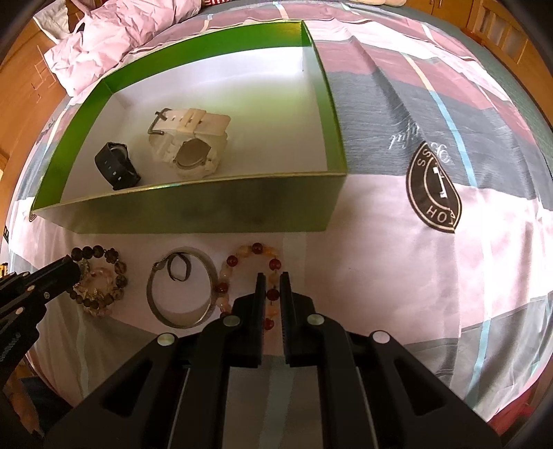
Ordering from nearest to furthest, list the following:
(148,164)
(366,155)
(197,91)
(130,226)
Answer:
(130,226)
(366,155)
(148,164)
(197,91)

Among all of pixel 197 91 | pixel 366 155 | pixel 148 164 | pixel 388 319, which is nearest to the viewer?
pixel 388 319

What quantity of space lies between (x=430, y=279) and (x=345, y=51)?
1.033 ft

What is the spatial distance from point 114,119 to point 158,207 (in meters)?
0.248

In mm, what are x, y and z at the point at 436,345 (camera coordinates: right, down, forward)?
(121, 89, 103)

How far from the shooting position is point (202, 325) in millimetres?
133

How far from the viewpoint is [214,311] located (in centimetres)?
13.5

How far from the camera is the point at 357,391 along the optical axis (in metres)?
0.042

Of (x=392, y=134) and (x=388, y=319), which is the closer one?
(x=388, y=319)

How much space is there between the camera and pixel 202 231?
0.494 feet

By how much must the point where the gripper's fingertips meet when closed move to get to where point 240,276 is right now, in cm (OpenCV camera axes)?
(-2.4, -0.2, 1.2)

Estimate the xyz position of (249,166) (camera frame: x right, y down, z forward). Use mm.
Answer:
(-19, -48, 168)

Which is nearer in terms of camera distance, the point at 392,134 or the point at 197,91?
the point at 392,134

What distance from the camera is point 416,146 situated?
0.145 metres

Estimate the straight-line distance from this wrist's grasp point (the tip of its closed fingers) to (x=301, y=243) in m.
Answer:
0.034

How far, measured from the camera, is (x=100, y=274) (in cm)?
15.2

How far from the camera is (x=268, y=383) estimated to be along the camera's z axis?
11.5 centimetres

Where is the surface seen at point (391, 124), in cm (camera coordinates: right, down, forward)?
(11.6, -10.0, 16.9)

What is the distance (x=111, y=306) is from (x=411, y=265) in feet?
0.825

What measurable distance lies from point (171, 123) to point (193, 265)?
0.338 ft

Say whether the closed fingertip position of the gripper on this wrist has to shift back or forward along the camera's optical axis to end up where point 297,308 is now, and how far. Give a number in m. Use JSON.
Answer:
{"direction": "back", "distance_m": 0.040}

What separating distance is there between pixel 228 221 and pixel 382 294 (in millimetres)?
114

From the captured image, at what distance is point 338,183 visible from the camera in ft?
0.274

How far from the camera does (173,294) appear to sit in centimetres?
14.2

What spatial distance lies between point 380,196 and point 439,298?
0.302 ft

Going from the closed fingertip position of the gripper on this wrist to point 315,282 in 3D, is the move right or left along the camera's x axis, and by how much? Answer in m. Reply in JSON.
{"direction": "right", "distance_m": 0.027}
